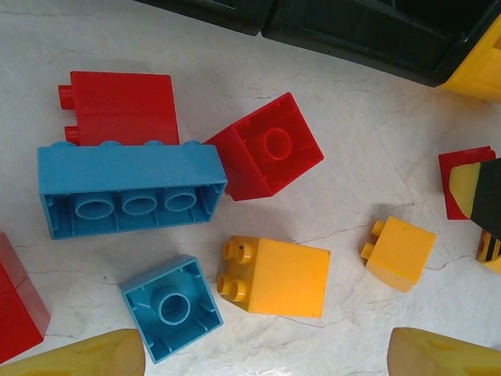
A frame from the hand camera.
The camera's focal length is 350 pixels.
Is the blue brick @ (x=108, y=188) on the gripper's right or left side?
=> It's left for the blue brick @ (x=108, y=188).
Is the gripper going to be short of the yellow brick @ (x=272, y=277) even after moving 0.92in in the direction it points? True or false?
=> true
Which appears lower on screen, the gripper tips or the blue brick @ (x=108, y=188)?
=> The gripper tips are lower in the photo.
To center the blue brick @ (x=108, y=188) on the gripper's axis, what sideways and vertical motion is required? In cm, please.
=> Go 5.3cm to the left and 2.9cm up.
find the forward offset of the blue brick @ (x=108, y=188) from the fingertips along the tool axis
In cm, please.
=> 4.3cm.
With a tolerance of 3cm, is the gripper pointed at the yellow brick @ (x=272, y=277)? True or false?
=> true
